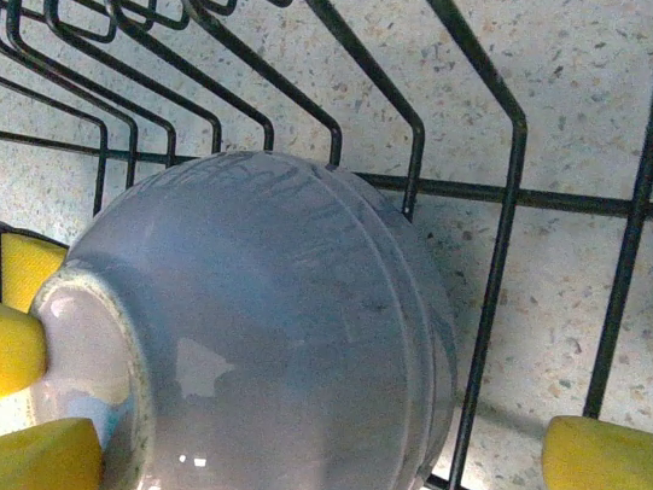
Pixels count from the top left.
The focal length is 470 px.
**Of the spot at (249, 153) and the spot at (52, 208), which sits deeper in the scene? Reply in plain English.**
Depth comparison of the spot at (249, 153) and the spot at (52, 208): the farther is the spot at (52, 208).

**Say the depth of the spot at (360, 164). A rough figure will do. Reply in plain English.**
The estimated depth of the spot at (360, 164) from the camera is 16 cm.

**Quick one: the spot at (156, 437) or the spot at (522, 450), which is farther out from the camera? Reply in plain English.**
Comparing how far the spot at (522, 450) and the spot at (156, 437) are from the camera, the farther is the spot at (522, 450).

